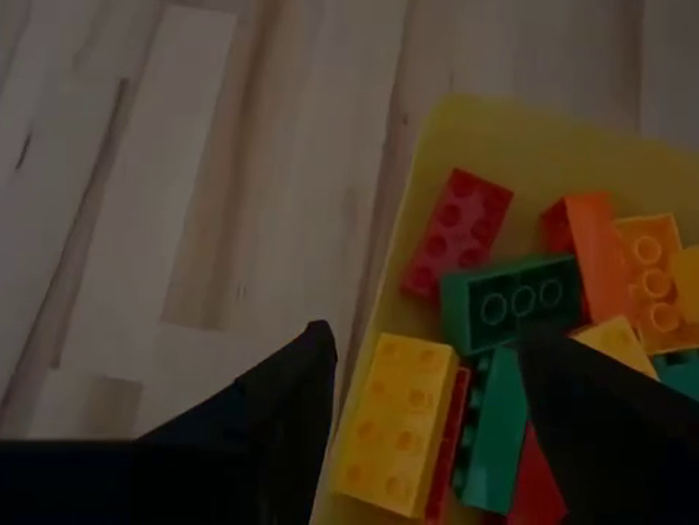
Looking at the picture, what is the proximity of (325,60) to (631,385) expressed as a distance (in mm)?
240

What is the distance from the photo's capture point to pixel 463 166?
247 mm

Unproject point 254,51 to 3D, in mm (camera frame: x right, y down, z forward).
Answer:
(-52, -117, 267)

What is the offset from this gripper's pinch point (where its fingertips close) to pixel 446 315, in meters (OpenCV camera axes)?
(0.022, 0.002, 0.088)

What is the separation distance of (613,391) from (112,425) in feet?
0.736

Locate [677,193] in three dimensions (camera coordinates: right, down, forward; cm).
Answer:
(17.8, -3.8, 24.0)

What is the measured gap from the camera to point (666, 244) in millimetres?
207

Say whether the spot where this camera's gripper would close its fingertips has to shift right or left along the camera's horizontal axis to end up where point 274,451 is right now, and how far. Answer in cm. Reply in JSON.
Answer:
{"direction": "left", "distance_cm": 3.0}

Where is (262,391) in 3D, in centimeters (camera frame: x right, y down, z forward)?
(-1.3, 1.9, 7.2)

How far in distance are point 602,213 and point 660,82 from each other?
0.380 feet

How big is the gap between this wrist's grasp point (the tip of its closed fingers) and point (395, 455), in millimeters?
83

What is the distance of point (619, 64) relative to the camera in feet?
0.845

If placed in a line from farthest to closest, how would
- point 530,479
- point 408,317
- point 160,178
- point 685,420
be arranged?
1. point 160,178
2. point 408,317
3. point 530,479
4. point 685,420

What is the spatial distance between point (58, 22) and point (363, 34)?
0.169m

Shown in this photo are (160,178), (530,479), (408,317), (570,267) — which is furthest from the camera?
(160,178)

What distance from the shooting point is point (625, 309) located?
0.193 m

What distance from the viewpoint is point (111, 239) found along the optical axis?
246mm

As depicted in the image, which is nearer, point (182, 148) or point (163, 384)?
point (163, 384)

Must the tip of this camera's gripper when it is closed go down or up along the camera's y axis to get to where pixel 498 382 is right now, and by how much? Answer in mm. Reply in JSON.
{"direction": "down", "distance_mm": 29}

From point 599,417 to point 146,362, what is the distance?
0.212m

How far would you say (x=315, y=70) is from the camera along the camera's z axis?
0.263m

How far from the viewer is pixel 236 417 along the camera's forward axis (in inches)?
2.54

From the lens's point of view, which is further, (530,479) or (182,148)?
(182,148)

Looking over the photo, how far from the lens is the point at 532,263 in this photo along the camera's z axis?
0.197m

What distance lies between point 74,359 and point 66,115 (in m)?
0.128

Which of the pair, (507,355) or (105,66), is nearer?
(507,355)

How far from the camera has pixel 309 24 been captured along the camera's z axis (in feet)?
0.884
